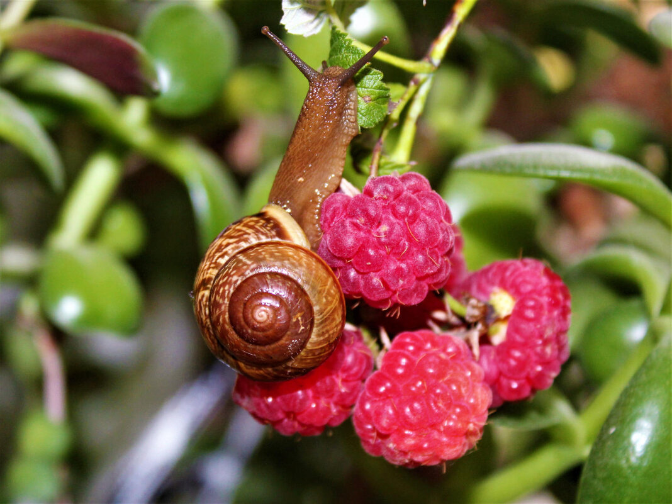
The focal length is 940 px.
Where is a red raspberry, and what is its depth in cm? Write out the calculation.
Position in the image: (521, 326)
Edges: (520, 260), (524, 397)
Span in the image = √((524 − 520)² + (397 − 260)²) = 137 px
True span ≈ 1.8 cm
Distance = focal length × true span / span in the image = 940 × 1.8 / 137 = 12.4 cm
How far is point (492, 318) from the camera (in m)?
0.121
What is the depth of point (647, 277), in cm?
14.6
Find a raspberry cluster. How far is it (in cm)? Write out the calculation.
Position in the image: (416, 356)
Edges: (285, 434), (532, 259)
Span in the image = √((532 − 285)² + (434 − 259)²) = 303 px
True span ≈ 3.7 cm
Distance = focal length × true span / span in the image = 940 × 3.7 / 303 = 11.5 cm
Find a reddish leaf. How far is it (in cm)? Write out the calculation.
Position in the image: (90, 53)
Edges: (18, 26), (156, 77)
Span in the image = √((156 − 18)² + (77 − 26)²) = 147 px
True span ≈ 2.2 cm
Distance = focal length × true span / span in the image = 940 × 2.2 / 147 = 14.1 cm
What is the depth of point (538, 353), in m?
0.119
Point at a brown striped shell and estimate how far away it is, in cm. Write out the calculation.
Position in the image: (267, 298)
Edges: (243, 218), (293, 376)
Span in the image = √((293 − 243)² + (376 − 218)²) = 166 px
True span ≈ 1.9 cm
Distance = focal length × true span / span in the image = 940 × 1.9 / 166 = 10.8 cm
